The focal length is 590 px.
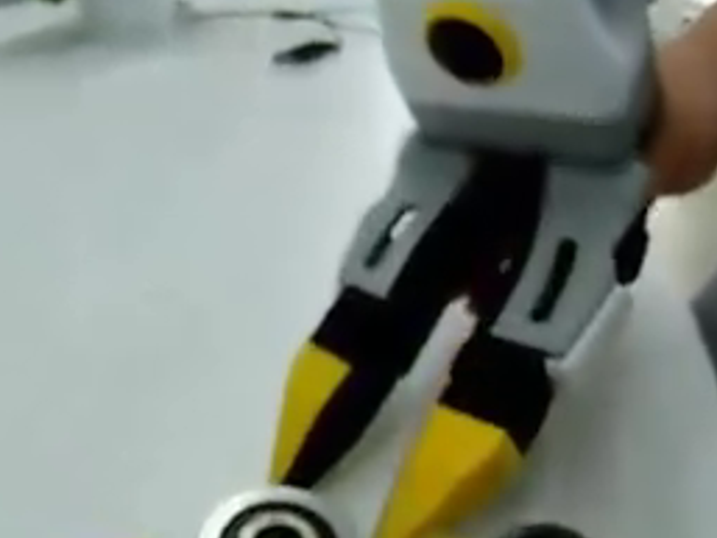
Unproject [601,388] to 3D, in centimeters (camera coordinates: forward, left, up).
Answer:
(23.1, -10.3, -4.9)

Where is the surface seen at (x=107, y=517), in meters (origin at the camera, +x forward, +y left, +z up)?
(0.156, 0.074, -0.076)

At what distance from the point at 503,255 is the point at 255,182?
201mm

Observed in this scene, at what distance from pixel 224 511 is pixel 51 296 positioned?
150mm

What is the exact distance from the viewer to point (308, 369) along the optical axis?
18.0cm

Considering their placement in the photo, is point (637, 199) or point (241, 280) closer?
point (637, 199)

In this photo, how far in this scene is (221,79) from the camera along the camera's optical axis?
1.826 ft

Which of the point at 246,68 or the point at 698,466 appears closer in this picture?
the point at 698,466

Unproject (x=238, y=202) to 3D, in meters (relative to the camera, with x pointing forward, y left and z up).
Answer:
(0.334, 0.068, 0.039)

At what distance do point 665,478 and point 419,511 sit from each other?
113 millimetres

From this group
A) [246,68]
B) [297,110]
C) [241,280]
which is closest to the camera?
[241,280]

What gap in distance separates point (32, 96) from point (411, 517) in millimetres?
529

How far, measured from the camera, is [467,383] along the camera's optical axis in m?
0.155

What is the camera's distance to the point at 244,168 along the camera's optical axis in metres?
0.375

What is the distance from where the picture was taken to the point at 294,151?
40.7 cm

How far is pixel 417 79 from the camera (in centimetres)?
17.2

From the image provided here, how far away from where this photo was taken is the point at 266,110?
47.9 centimetres

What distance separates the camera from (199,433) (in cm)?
19.0

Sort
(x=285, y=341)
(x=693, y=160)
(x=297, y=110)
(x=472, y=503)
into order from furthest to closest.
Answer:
(x=297, y=110)
(x=285, y=341)
(x=693, y=160)
(x=472, y=503)

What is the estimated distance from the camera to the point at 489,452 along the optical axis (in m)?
0.143

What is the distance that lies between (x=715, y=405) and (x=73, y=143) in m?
0.432

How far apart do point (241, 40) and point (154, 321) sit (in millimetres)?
593
